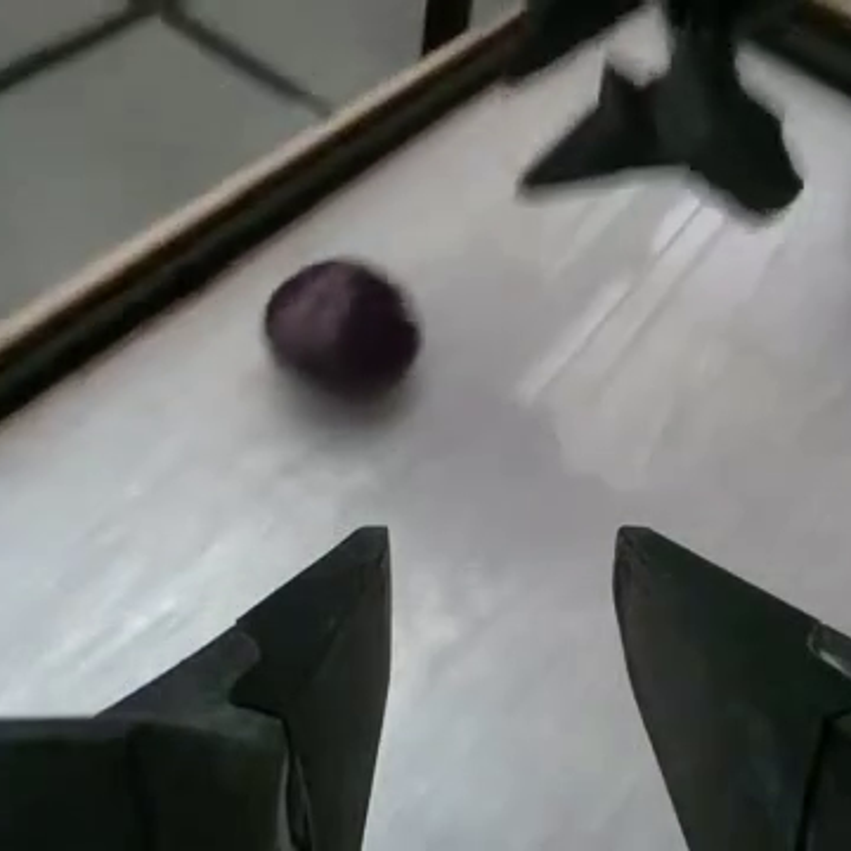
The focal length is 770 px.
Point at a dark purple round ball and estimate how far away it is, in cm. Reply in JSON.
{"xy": [339, 322], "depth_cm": 31.7}
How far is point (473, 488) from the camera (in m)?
0.339
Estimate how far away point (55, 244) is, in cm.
148.8
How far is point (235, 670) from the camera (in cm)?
6.6
